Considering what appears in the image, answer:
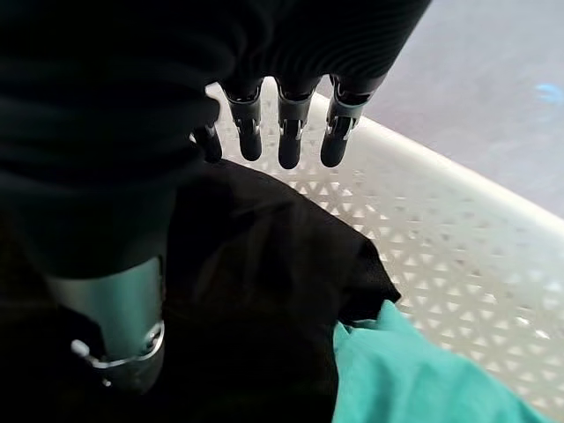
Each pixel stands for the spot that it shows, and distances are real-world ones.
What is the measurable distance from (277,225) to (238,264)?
0.037 meters

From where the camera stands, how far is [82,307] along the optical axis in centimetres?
6.9

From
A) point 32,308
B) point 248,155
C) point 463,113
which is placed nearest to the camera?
point 32,308

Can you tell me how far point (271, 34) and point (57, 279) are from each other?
0.248ft

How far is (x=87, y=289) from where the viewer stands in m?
0.066

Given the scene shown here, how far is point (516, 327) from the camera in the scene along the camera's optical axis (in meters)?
0.178

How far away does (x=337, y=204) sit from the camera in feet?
0.715

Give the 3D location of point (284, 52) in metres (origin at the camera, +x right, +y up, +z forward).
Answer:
(0.004, 0.044, 0.072)

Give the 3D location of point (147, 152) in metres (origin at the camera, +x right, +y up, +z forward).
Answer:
(-0.024, 0.014, 0.055)

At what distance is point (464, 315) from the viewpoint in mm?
188

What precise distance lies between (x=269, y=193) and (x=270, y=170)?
6.4 centimetres

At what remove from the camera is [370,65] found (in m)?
0.083

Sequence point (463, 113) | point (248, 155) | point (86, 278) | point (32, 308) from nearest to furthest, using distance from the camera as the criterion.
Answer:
1. point (86, 278)
2. point (32, 308)
3. point (248, 155)
4. point (463, 113)

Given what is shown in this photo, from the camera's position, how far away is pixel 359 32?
0.068m

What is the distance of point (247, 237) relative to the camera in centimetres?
16.2

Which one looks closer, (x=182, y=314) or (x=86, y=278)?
(x=86, y=278)

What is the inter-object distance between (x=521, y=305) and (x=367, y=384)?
0.129m

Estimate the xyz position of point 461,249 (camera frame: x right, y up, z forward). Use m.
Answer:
(0.127, -0.017, 0.184)

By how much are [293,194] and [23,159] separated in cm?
15.2

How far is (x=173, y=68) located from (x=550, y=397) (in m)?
0.270

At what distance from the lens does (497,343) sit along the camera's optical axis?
182 mm

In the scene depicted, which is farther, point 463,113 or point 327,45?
point 463,113

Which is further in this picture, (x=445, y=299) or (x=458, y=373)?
(x=445, y=299)
